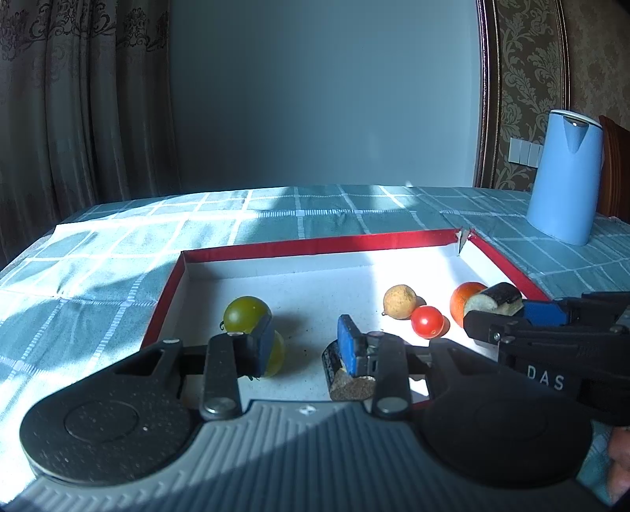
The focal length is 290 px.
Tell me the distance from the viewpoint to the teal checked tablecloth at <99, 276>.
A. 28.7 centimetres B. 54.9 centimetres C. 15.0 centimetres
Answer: A. 28.7 centimetres
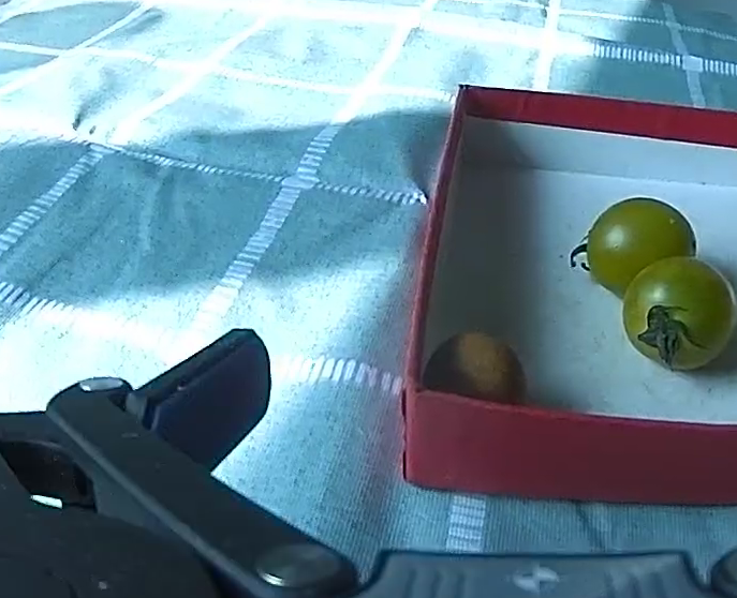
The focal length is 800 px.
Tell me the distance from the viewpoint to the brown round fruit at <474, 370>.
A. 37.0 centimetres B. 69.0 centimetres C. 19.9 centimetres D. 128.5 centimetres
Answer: C. 19.9 centimetres
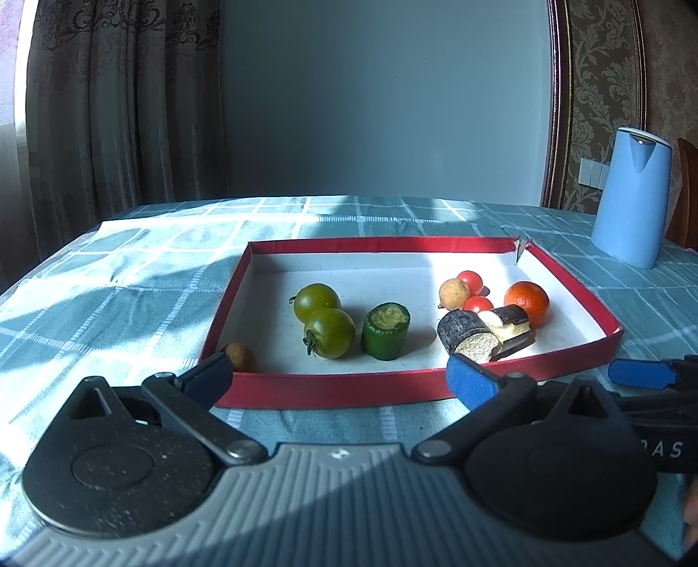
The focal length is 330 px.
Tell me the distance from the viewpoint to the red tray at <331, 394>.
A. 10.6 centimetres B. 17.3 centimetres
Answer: B. 17.3 centimetres
